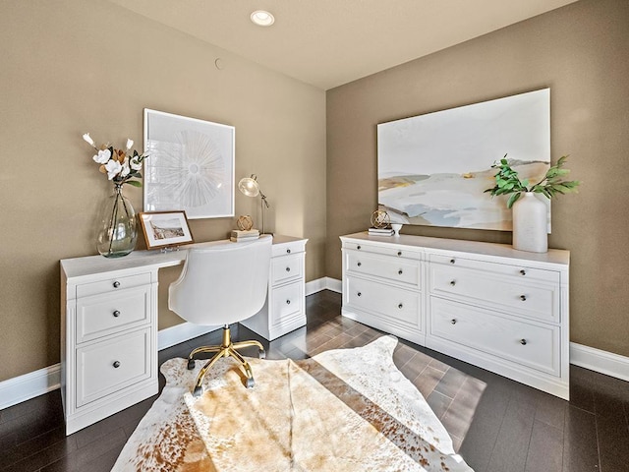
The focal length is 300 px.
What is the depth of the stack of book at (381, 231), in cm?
321.5
